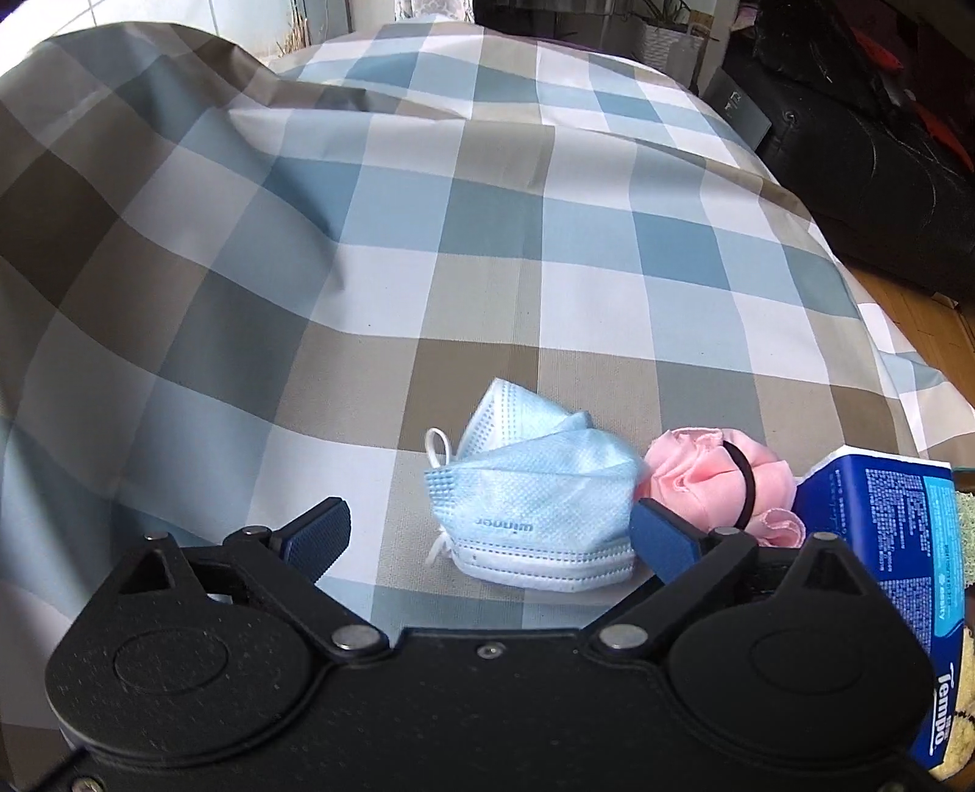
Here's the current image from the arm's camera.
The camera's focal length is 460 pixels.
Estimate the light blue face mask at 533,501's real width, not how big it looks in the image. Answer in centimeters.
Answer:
about 7.3 centimeters
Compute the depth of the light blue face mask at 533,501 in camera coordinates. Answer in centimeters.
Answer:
about 15.1 centimeters
